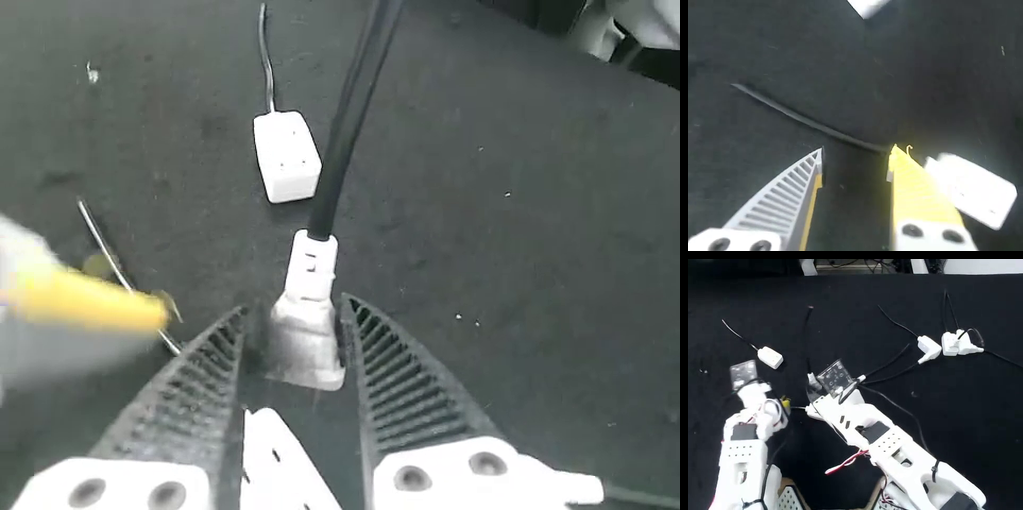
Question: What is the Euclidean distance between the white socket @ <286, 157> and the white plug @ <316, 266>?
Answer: approx. 131 mm

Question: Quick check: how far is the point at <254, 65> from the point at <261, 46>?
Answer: approx. 21 mm

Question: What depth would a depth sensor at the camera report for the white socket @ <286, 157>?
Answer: approx. 246 mm

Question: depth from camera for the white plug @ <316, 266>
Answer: approx. 127 mm

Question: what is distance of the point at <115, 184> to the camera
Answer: approx. 250 mm

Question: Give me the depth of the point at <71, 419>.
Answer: approx. 186 mm

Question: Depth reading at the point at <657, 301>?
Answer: approx. 234 mm

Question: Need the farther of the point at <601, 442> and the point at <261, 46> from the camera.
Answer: the point at <261, 46>

